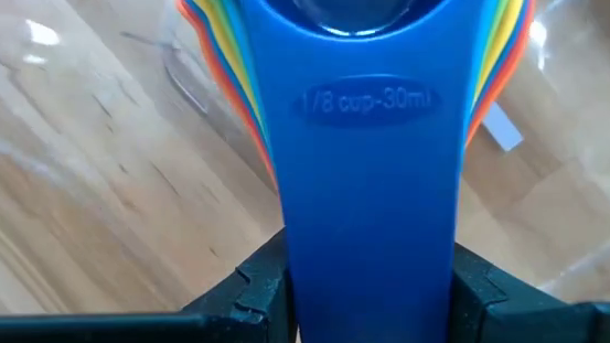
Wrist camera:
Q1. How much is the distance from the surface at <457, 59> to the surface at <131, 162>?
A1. The distance separating the surface at <457, 59> and the surface at <131, 162> is roughly 15.5 centimetres.

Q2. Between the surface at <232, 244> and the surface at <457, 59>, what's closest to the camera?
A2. The nearer to the camera, of the surface at <232, 244> and the surface at <457, 59>, is the surface at <457, 59>.

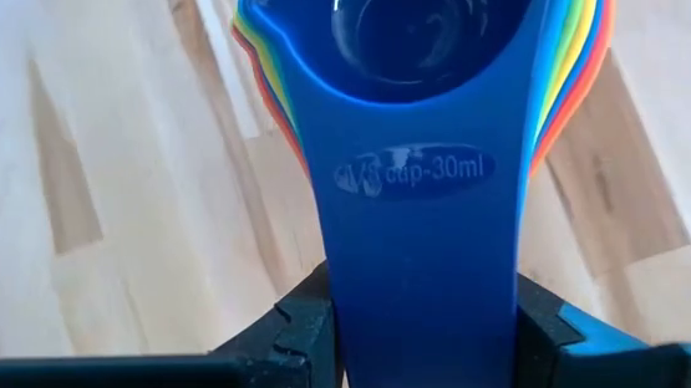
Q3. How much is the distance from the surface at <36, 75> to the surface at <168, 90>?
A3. The distance separating the surface at <36, 75> and the surface at <168, 90> is roughly 8.5 centimetres.

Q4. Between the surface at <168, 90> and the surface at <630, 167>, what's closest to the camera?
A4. The nearer to the camera, of the surface at <168, 90> and the surface at <630, 167>, is the surface at <630, 167>.

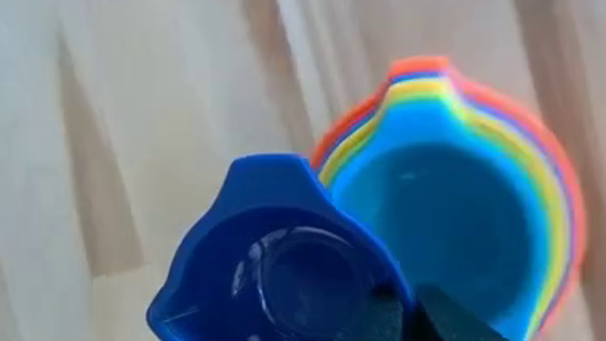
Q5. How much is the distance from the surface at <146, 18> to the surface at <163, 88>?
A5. The distance separating the surface at <146, 18> and the surface at <163, 88> is roughly 3.1 centimetres.

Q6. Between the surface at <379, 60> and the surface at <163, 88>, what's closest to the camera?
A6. The nearer to the camera, of the surface at <379, 60> and the surface at <163, 88>, is the surface at <379, 60>.

